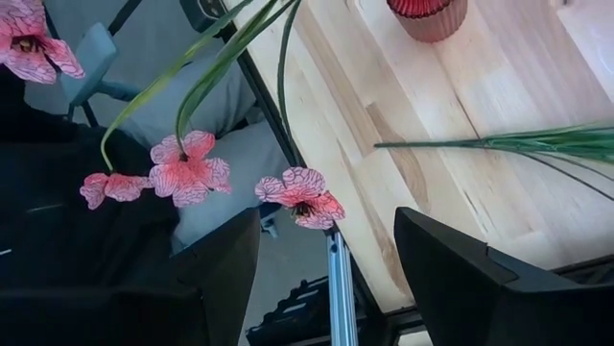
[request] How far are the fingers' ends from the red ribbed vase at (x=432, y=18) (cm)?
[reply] about 20.4cm
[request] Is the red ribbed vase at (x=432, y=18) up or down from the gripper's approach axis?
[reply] up
